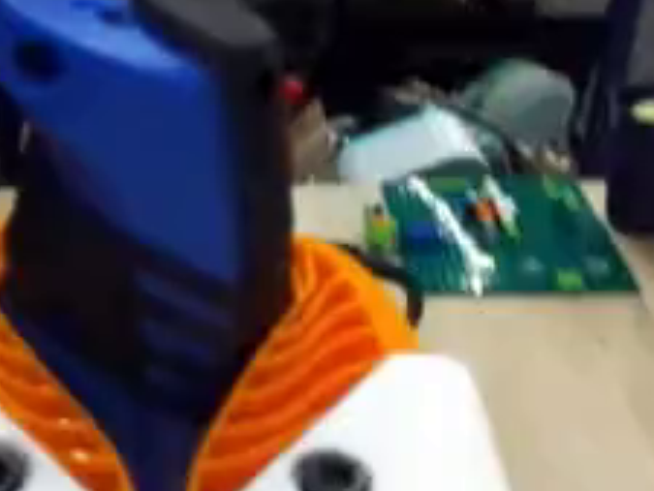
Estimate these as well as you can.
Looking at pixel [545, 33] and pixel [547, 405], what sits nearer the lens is pixel [547, 405].
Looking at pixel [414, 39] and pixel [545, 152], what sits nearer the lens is pixel [545, 152].
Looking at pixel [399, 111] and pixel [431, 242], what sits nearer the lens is pixel [431, 242].
